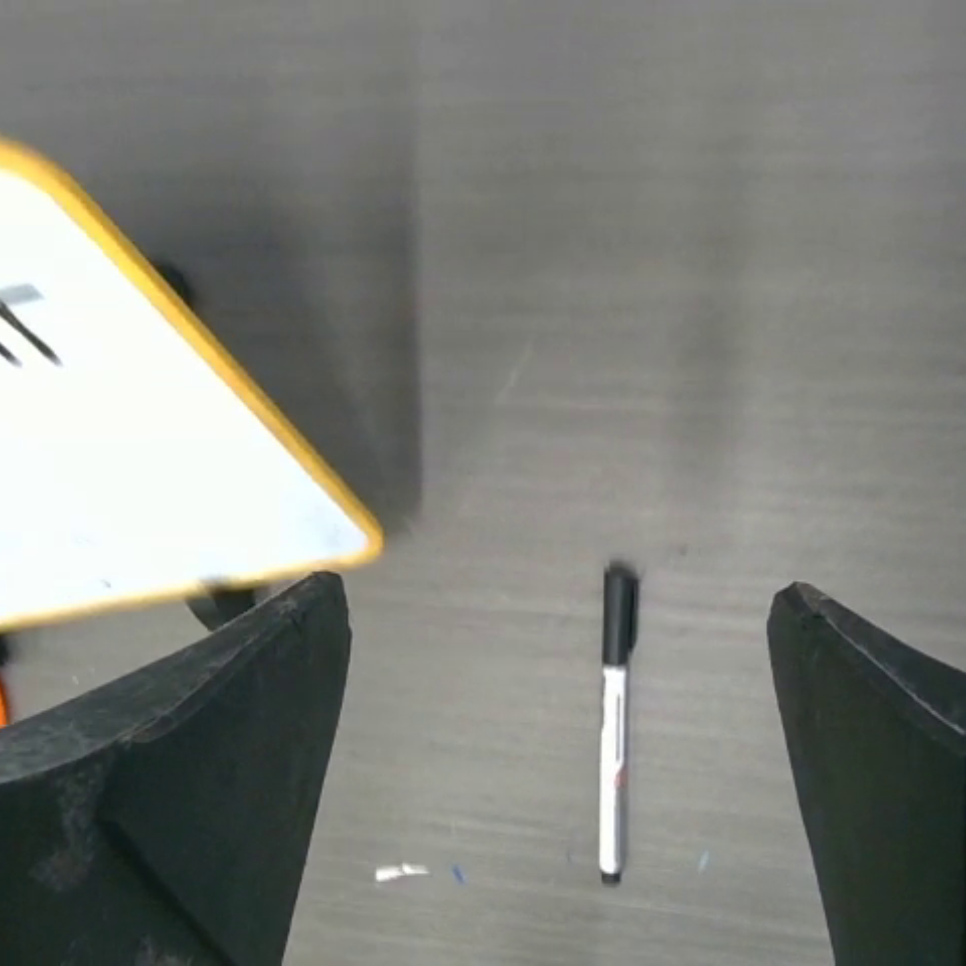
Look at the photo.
**Question:** Where does the marker @ (618, 578) sit, left or right, with respect to the gripper?
(1) right
(2) left
**Answer:** (1)

**Question:** Which direction and how far sideways to align the fingertips with the whiteboard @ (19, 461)?
(1) left: 0.19 m
(2) right: 0.19 m
**Answer:** (1)

**Question:** Is the whiteboard still farther away than 0.2 m along the line the tool tip is pointing?
(1) Yes
(2) No
**Answer:** (2)

**Question:** The marker @ (618, 578): how far in front of the fingers, along the direction the hand points?
(1) 0.13 m
(2) 0.22 m
(3) 0.36 m
**Answer:** (1)

